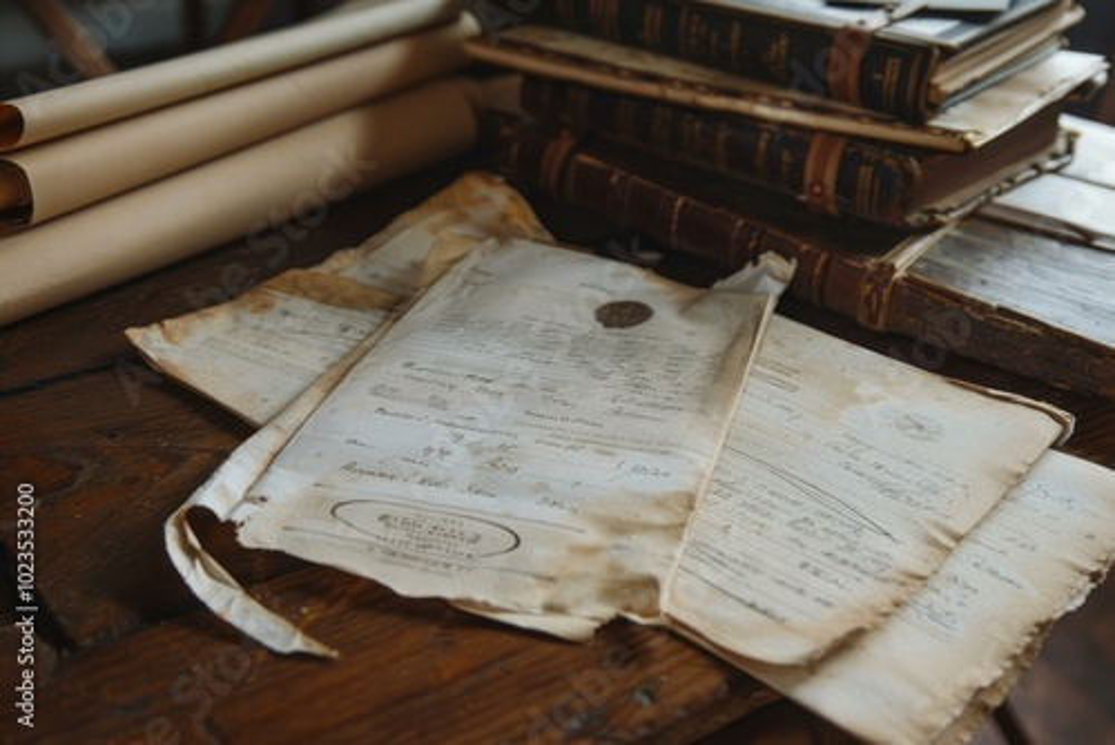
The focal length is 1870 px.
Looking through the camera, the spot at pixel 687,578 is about 30.2 inches away.
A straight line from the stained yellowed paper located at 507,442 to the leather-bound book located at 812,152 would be 9.6 inches long.
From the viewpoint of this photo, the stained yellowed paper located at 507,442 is 32.9 inches away.
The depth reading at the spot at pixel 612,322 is 36.5 inches.
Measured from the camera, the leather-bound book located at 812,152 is 37.8 inches away.
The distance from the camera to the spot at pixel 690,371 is 34.7 inches.
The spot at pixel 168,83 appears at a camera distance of 38.2 inches.
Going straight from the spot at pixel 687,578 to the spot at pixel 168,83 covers 15.7 inches.
